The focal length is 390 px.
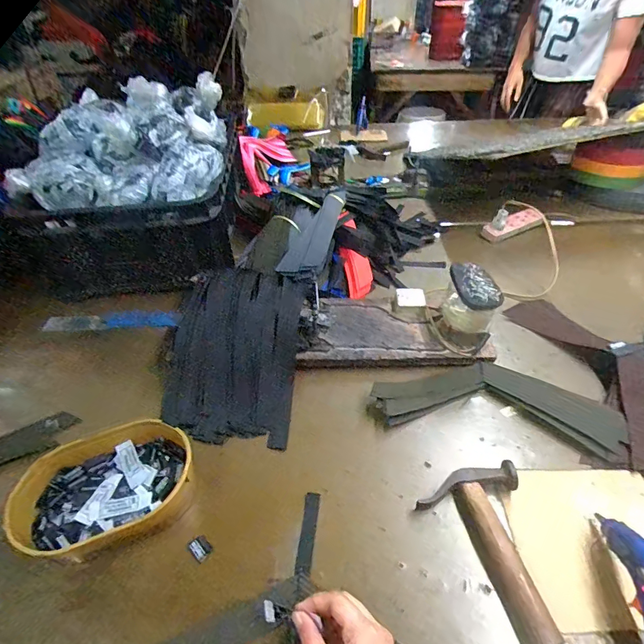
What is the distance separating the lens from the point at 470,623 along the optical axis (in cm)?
37.1

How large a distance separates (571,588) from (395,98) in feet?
8.631

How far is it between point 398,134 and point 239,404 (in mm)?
2495

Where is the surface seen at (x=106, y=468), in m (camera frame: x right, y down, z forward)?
(-0.271, 0.184, 0.478)

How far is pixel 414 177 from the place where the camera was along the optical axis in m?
1.007

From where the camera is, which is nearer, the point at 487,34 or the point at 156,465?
the point at 156,465

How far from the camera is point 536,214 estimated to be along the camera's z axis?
862 millimetres

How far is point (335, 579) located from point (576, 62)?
1674 millimetres

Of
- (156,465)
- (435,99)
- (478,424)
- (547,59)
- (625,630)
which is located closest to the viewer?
(625,630)

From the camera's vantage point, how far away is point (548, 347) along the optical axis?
0.635 meters

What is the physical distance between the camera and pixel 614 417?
0.494 meters

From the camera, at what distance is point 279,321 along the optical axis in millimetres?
586

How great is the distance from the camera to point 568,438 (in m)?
0.507

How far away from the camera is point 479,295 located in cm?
54.0

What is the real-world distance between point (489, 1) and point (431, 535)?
261.8 centimetres

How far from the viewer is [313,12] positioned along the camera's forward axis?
4.029ft

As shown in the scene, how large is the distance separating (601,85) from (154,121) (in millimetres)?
1279

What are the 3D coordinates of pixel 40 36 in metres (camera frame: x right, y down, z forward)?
(-0.838, -0.848, 1.156)

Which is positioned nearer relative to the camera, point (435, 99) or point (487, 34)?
point (487, 34)

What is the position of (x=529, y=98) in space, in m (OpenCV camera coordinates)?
(0.756, -0.817, 1.457)

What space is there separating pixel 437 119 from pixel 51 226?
98.20 inches

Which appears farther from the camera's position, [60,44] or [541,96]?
[541,96]

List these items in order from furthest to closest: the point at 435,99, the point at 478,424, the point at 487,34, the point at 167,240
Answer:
1. the point at 435,99
2. the point at 487,34
3. the point at 167,240
4. the point at 478,424
